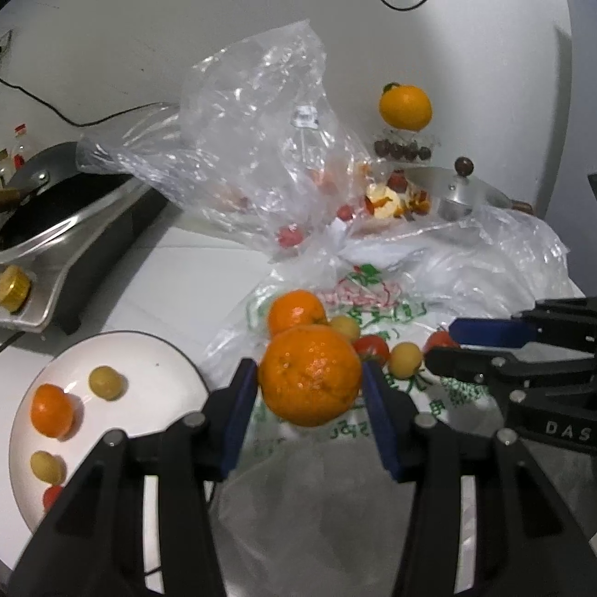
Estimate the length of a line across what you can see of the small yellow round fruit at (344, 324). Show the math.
Real size ≈ 2.3 cm
Endpoints: (334, 317), (360, 336)
Size in the image = √((360 - 334)² + (336 - 317)²) = 32 px
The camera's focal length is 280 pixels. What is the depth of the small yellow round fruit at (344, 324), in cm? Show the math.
Distance from the camera = focal length · real size / size in the image = 280 · 2.3 / 32 = 20.1 cm
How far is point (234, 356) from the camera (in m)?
0.196
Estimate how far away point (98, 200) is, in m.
0.247
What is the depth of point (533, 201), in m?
0.632
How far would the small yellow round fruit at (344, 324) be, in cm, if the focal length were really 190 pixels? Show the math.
Distance from the camera = focal length · real size / size in the image = 190 · 2.3 / 32 = 13.7 cm
